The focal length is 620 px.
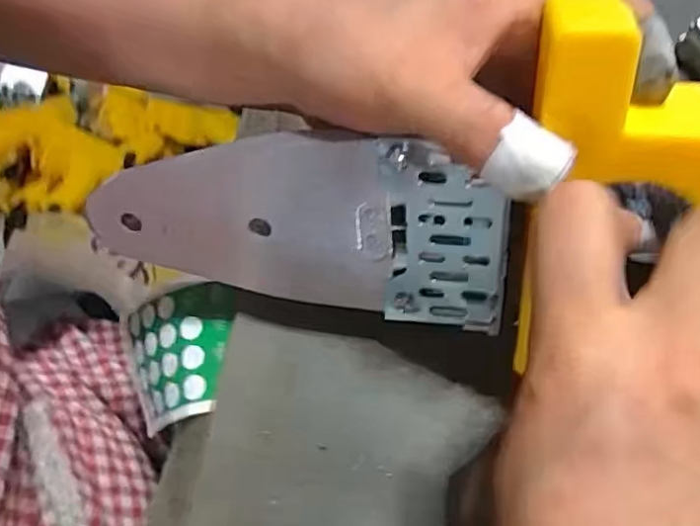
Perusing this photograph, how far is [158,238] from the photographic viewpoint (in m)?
0.245

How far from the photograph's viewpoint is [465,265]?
0.223 m

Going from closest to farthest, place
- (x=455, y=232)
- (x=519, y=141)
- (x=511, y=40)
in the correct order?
(x=519, y=141), (x=511, y=40), (x=455, y=232)

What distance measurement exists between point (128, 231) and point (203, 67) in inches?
2.74

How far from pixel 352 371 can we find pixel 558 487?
134 mm

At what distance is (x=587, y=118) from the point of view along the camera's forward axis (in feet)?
0.551

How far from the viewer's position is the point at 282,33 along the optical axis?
20.3 centimetres

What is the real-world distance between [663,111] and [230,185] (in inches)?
5.74

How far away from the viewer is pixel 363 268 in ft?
0.770

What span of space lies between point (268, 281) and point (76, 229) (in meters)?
0.401

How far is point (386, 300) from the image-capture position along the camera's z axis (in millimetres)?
240

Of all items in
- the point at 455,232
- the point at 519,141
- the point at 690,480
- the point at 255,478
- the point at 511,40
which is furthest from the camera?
the point at 255,478

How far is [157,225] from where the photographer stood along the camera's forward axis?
0.797 feet

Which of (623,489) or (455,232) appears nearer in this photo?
(623,489)

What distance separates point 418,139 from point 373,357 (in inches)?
3.80

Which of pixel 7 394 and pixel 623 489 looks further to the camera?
pixel 7 394

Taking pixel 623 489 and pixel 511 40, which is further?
pixel 511 40

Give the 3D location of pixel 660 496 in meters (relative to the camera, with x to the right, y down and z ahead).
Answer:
(0.059, 0.045, 0.114)

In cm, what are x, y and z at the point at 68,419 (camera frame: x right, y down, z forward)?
(-13.9, 7.8, 31.7)

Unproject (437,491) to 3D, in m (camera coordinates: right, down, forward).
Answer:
(0.033, 0.087, 0.232)

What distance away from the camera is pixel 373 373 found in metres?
0.251

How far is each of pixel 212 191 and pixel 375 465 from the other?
121 millimetres

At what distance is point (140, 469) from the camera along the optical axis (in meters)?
0.335
